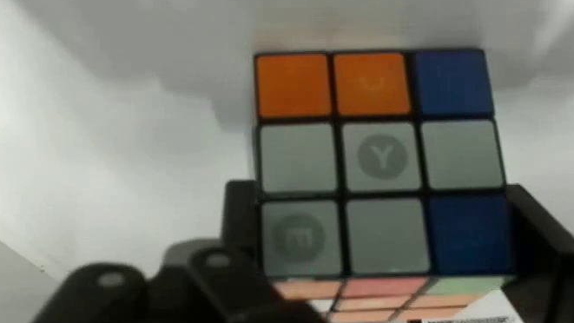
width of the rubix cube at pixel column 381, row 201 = 2.2 in
